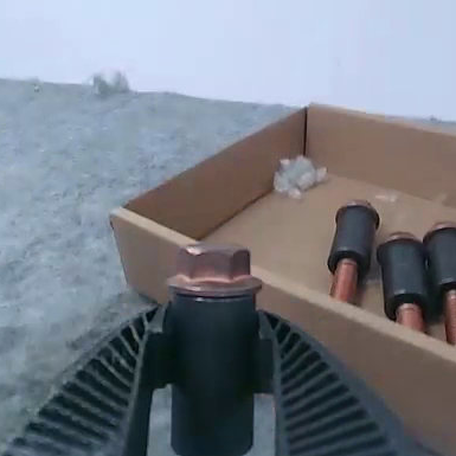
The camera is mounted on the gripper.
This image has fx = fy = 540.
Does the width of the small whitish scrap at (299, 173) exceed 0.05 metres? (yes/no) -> No
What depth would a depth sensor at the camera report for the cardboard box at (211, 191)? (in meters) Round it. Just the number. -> 0.26
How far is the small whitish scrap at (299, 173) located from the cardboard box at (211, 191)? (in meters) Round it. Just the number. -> 0.06
